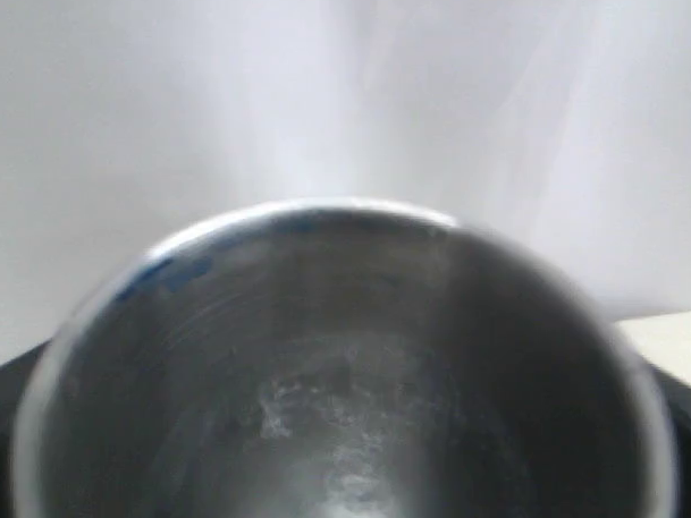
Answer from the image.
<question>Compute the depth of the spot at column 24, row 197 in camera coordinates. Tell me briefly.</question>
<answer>The spot at column 24, row 197 sits 18.1 centimeters from the camera.</answer>
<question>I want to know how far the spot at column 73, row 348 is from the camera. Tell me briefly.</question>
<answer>The spot at column 73, row 348 lies at roughly 9.7 centimeters from the camera.</answer>
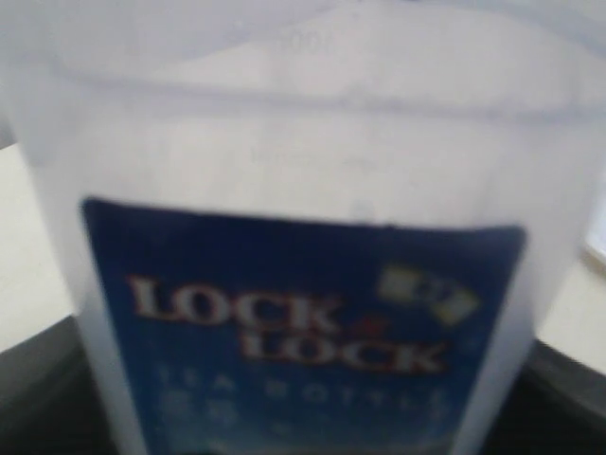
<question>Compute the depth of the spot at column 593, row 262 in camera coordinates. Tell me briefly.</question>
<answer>The spot at column 593, row 262 sits 20.9 centimeters from the camera.</answer>
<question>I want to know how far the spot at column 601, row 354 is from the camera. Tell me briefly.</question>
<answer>The spot at column 601, row 354 lies at roughly 16.8 centimeters from the camera.</answer>
